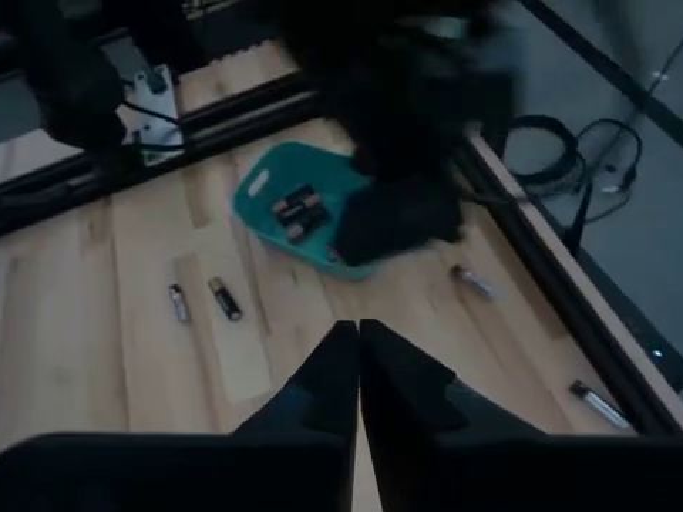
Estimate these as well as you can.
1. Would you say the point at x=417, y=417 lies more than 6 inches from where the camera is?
No
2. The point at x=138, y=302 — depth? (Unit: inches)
The estimated depth of the point at x=138, y=302 from the camera is 18.4 inches.
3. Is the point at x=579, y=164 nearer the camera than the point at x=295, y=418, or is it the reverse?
The nearer to the camera, of the point at x=579, y=164 and the point at x=295, y=418, is the point at x=295, y=418.
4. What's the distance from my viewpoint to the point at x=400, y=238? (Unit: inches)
Along the camera's viewing axis, the point at x=400, y=238 is 9.4 inches out.
